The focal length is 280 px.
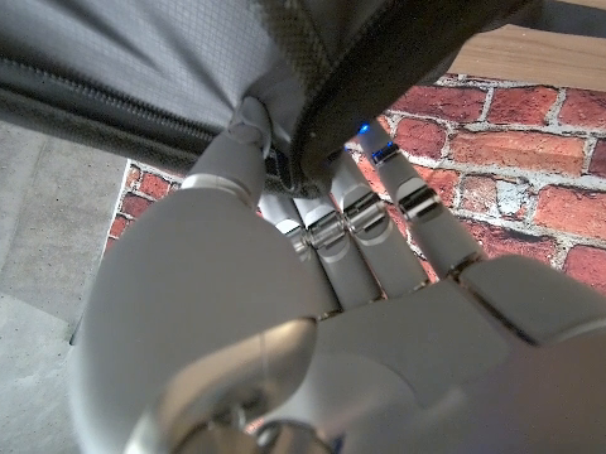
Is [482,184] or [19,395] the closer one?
[482,184]

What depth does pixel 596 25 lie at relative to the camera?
0.902 feet

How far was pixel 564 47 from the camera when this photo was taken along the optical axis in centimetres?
31.7

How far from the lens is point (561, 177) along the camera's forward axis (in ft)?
1.17

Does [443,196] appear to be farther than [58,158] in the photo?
No

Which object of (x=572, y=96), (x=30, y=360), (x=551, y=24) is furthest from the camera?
(x=30, y=360)

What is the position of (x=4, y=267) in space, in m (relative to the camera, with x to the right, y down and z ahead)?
(-0.702, 0.091, 0.741)

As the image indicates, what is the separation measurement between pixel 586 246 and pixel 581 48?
0.23m

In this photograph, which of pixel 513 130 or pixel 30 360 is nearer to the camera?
pixel 513 130

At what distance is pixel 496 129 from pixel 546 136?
65 mm

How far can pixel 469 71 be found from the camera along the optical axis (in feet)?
1.41

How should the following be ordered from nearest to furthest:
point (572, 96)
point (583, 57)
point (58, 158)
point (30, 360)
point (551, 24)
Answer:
point (551, 24) < point (583, 57) < point (572, 96) < point (58, 158) < point (30, 360)

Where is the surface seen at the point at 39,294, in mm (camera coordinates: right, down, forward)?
(-687, 165, 811)

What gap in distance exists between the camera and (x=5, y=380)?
2.682 ft

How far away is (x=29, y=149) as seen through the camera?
2.321 ft

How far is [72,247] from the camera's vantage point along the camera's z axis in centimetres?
83.5

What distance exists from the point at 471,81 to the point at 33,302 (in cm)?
111.9

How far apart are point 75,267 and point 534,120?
1.11 m

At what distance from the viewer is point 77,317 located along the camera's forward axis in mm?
901

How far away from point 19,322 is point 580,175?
122.4 cm

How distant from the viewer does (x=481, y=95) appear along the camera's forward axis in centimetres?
43.8

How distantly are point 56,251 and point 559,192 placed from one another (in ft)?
3.61

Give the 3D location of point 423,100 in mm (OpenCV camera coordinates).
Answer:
(210, -202, 473)
